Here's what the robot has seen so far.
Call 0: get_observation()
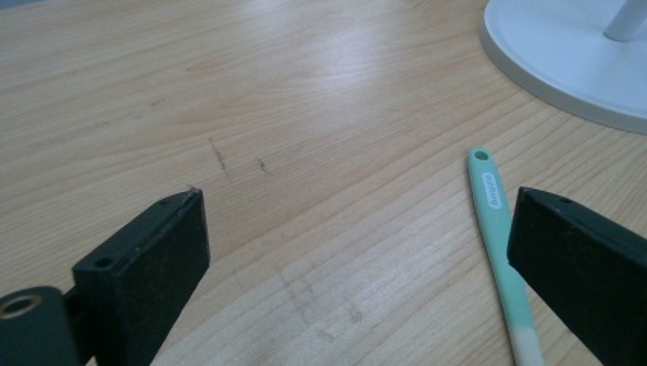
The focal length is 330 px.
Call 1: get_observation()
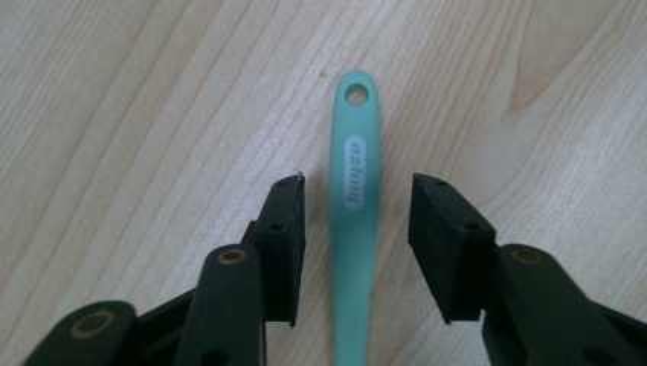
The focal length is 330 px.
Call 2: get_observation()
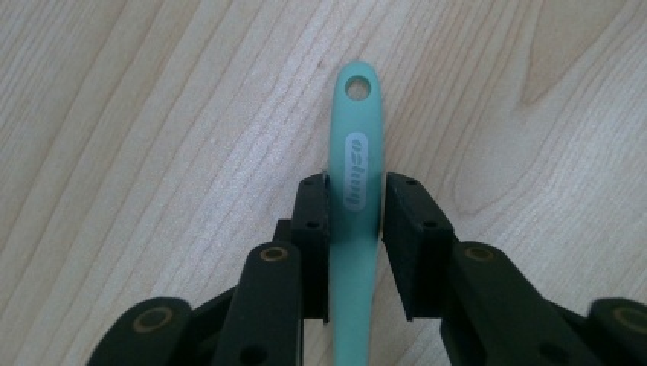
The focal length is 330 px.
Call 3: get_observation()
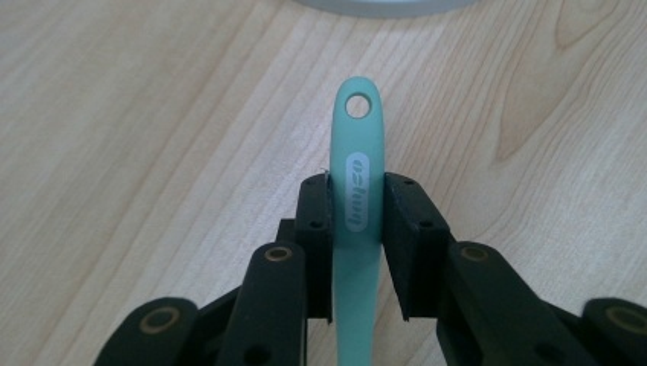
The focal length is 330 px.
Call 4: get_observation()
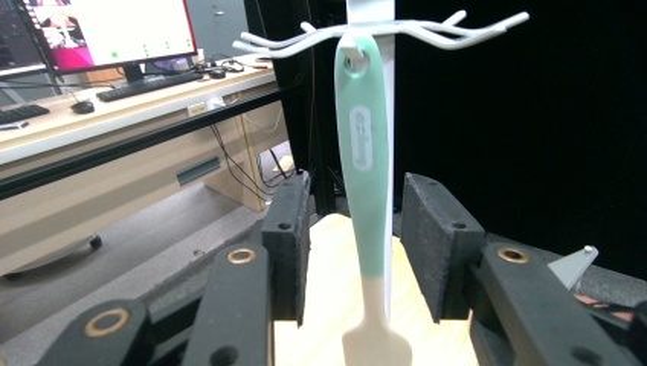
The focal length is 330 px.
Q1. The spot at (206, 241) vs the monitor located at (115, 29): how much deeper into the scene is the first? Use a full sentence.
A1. The depth of the spot at (206, 241) exceeds that of the monitor located at (115, 29) by 275 mm.

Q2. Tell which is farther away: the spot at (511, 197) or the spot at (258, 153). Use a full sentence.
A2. Comparing the spot at (258, 153) and the spot at (511, 197), the more distant object is the spot at (258, 153).

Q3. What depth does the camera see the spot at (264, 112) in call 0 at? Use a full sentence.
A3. The estimated depth of the spot at (264, 112) in call 0 from the camera is 232 mm.

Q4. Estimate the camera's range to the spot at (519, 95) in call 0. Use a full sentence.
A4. The z-distance from the camera to the spot at (519, 95) in call 0 is 244 mm.

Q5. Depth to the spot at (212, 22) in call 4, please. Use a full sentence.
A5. The estimated depth of the spot at (212, 22) in call 4 from the camera is 2767 mm.

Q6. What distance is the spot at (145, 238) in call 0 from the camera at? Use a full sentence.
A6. The z-distance from the camera to the spot at (145, 238) in call 0 is 67 mm.

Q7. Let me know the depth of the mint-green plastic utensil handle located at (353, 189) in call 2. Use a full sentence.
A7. The image puts the mint-green plastic utensil handle located at (353, 189) in call 2 at a depth of 91 mm.

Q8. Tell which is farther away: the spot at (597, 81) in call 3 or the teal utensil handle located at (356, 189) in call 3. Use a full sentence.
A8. In terms of distance to the camera, between the spot at (597, 81) in call 3 and the teal utensil handle located at (356, 189) in call 3 the larger belongs to the spot at (597, 81) in call 3.

